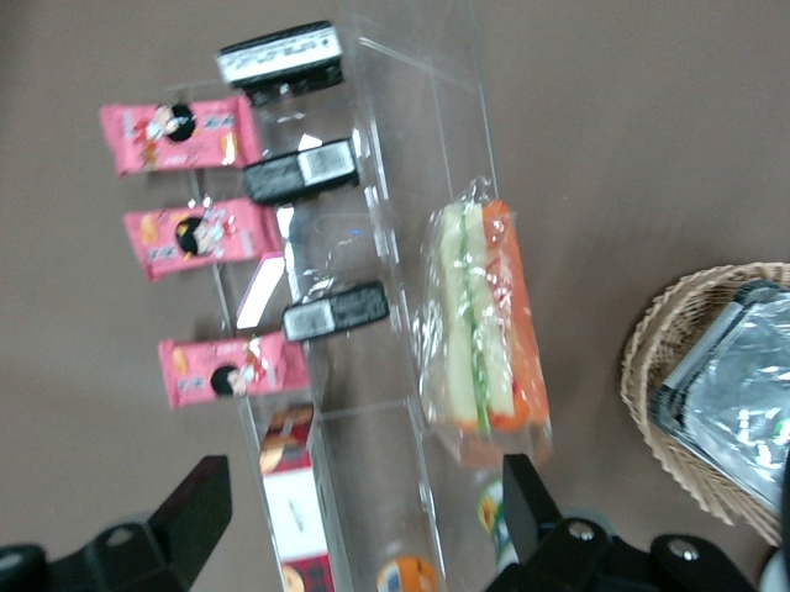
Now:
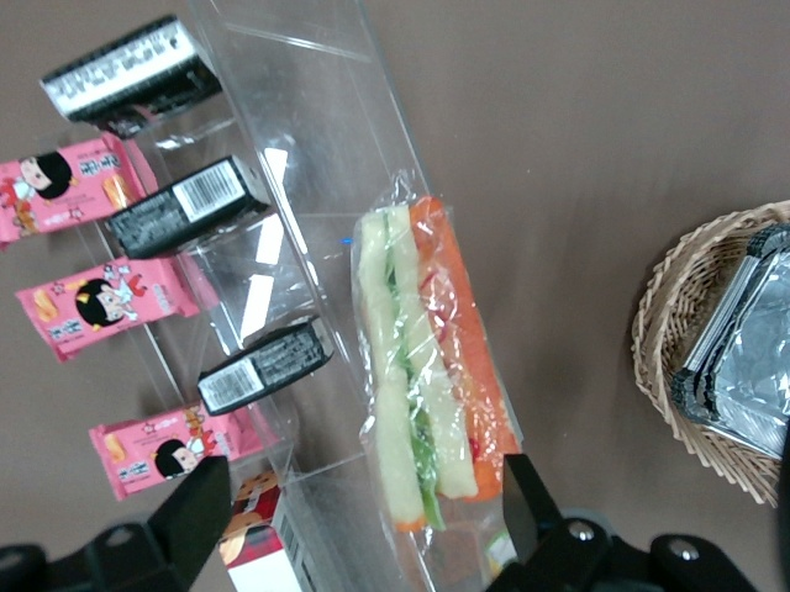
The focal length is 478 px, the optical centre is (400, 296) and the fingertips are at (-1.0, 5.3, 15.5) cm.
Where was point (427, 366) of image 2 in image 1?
[486, 325]
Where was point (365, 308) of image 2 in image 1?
[443, 275]
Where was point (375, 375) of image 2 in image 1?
[446, 323]
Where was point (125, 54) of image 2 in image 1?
[286, 44]
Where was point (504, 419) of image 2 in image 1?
[538, 374]
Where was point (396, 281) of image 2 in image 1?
[469, 260]
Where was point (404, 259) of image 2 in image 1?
[476, 244]
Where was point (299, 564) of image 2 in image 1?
[319, 486]
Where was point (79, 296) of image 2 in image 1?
[179, 227]
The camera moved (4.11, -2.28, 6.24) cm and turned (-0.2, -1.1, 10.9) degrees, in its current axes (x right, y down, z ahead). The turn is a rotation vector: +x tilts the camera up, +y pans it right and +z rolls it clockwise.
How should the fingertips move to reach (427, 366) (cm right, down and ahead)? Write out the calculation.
Same point in image 1: (486, 325)
Lens distortion: small
With the camera's turn undone = (486, 325) rotated by (0.2, 1.1, -10.9) degrees = (499, 306)
Parallax in x = 499 − 427 = 72 px
Pixels from centre = 499 − 400 = 99 px
Depth = (focal length × move right − pixels from centre × move ahead) ÷ parallax = (478 × 4.11 − 99 × 6.24) ÷ 72 = (1964.58 − 617.76) ÷ 72 = 1346.82 ÷ 72 = 18.7 cm
Right of the camera = (x − centre x) × depth ÷ focal length = (427 − 400) × 18.7 ÷ 478 = 1.1 cm
Down from the camera = (y − centre y) × depth ÷ focal length = (366 − 296) × 18.7 ÷ 478 = 2.7 cm
Offset = (right, down, depth) − fingertips = (1.1, 2.7, 18.7) − (-1.0, 5.3, 15.5) = (2.1, -2.6, 3.2) cm
Between the fingers? no
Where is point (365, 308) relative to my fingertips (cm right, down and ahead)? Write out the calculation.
Same point in image 1: (443, 275)
Lens distortion: small
With the camera's turn undone = (443, 275) rotated by (0.2, 1.1, -10.9) degrees = (447, 265)
Parallax in x = 447 − 365 = 82 px
Pixels from centre = 447 − 400 = 47 px
Depth = (focal length × move right − pixels from centre × move ahead) ÷ parallax = (478 × 4.11 − 47 × 6.24) ÷ 82 = (1964.58 − 293.28) ÷ 82 = 1671.3 ÷ 82 = 20.4 cm
Right of the camera = (x − centre x) × depth ÷ focal length = (365 − 400) × 20.4 ÷ 478 = -1.5 cm
Down from the camera = (y − centre y) × depth ÷ focal length = (308 − 296) × 20.4 ÷ 478 = 0.5 cm
Offset = (right, down, depth) − fingertips = (-1.5, 0.5, 20.4) − (-1.0, 5.3, 15.5) = (-0.5, -4.8, 4.9) cm
Between the fingers? no
